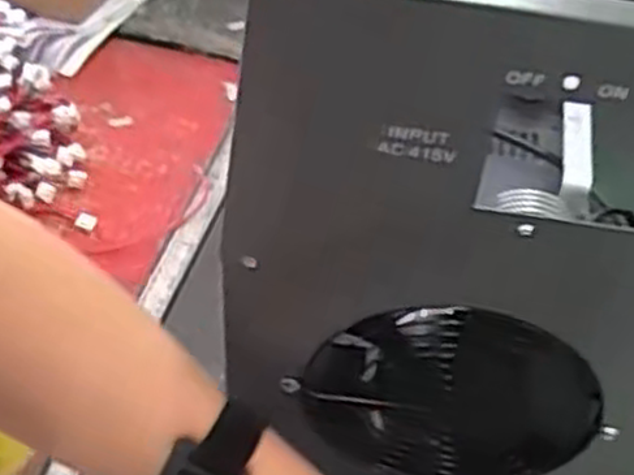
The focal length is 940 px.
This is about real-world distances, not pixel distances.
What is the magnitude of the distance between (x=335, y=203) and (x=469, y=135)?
6.6 cm

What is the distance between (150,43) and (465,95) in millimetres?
696

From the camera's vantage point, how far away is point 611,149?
1.155 feet

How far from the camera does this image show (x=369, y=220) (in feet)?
1.306

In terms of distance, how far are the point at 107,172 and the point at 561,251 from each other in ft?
1.815

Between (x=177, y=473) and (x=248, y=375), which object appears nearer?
(x=177, y=473)

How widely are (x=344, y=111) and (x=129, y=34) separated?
693 mm

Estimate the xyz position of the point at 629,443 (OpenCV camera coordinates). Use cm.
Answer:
(17.5, 11.5, 51.3)

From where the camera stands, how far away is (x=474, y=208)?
0.383m

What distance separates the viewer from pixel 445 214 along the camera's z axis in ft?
1.271

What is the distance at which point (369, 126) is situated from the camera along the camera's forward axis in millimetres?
367

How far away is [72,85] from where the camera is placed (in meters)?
0.959

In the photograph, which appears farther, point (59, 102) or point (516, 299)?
point (59, 102)

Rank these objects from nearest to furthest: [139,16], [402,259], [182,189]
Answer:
[402,259]
[182,189]
[139,16]

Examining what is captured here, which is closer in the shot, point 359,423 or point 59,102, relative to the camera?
point 359,423

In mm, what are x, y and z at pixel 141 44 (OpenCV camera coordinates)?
(-179, -194, 993)

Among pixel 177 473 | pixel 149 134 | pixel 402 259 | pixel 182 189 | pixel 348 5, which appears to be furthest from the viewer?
pixel 149 134

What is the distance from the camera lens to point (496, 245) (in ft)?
1.294

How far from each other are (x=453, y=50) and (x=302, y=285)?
0.445 feet

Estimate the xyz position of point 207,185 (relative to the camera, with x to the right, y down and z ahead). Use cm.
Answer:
(-9.2, -4.3, 81.1)

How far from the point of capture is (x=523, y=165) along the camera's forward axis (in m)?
0.365

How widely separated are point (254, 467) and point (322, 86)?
0.515 feet

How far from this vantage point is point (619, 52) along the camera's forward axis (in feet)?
1.062
